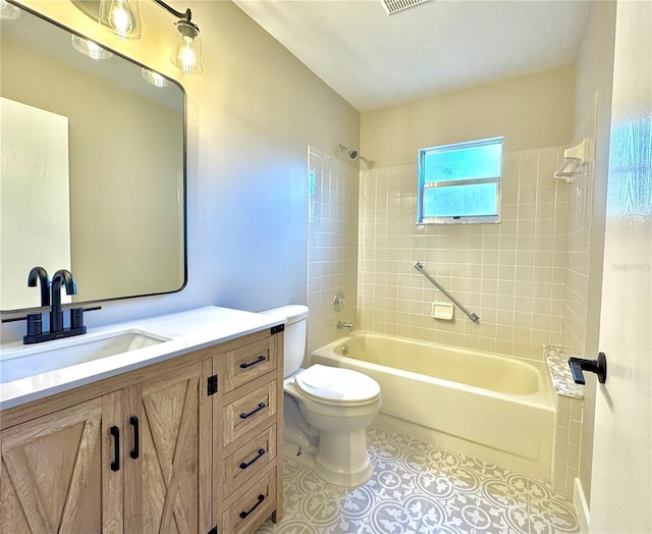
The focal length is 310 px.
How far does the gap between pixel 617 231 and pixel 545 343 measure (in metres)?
2.08

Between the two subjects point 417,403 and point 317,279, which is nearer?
point 417,403

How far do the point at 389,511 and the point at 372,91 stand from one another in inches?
110

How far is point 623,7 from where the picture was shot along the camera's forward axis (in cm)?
62

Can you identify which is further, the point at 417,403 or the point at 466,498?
the point at 417,403

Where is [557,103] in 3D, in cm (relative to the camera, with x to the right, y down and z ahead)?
(164, -116, 219)

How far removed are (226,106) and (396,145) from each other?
1.65 metres

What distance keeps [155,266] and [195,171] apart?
0.49 metres

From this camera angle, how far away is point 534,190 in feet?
7.51

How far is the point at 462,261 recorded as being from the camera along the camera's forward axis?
2561mm

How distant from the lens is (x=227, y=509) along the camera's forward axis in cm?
115

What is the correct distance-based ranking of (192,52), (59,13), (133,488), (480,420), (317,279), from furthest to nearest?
(317,279)
(480,420)
(192,52)
(59,13)
(133,488)

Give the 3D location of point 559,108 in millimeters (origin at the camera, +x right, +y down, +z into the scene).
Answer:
(1649, -1117, 2182)

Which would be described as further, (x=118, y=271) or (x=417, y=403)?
(x=417, y=403)

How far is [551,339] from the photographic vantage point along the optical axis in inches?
89.5

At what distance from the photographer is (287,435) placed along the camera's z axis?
1898 millimetres

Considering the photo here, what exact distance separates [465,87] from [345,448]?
2.72 meters

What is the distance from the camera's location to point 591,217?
4.96 feet

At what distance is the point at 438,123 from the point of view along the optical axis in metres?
2.59

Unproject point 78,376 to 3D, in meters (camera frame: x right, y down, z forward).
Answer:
(-0.59, 0.26, 0.74)

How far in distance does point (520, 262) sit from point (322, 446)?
1.93 metres

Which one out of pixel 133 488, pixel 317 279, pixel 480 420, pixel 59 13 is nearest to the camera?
pixel 133 488

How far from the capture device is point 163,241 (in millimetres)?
1397
